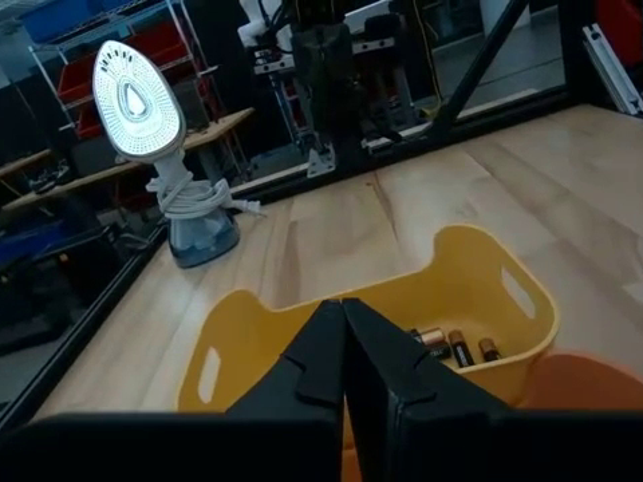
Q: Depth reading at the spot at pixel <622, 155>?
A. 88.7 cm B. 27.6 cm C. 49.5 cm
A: C. 49.5 cm
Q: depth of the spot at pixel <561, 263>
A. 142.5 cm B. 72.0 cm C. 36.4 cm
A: C. 36.4 cm
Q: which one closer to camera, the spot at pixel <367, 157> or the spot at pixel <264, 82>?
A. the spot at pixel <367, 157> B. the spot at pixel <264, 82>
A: B. the spot at pixel <264, 82>
